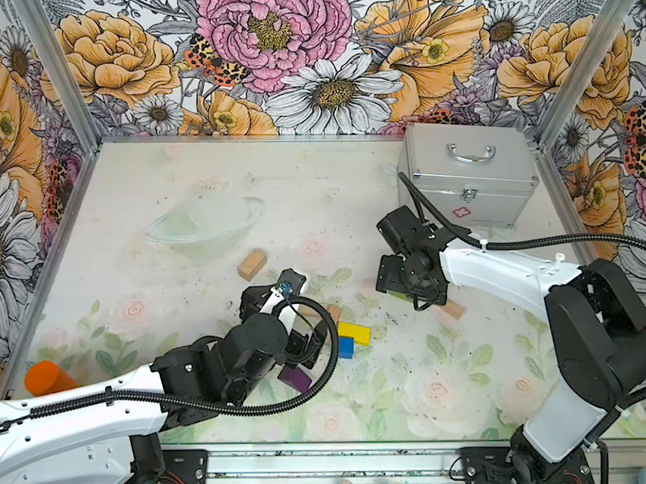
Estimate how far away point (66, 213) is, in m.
1.149
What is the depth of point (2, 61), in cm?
90.5
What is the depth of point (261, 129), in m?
1.262
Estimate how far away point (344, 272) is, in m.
0.992
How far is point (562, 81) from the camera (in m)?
1.148
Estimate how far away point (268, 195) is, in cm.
112.5
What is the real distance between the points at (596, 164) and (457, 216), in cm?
35.0
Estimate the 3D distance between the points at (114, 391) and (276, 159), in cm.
76.2
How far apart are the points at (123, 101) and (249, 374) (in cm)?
84.1
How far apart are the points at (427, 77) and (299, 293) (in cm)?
69.4
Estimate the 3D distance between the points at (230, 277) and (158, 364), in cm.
42.9
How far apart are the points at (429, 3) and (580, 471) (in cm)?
88.3
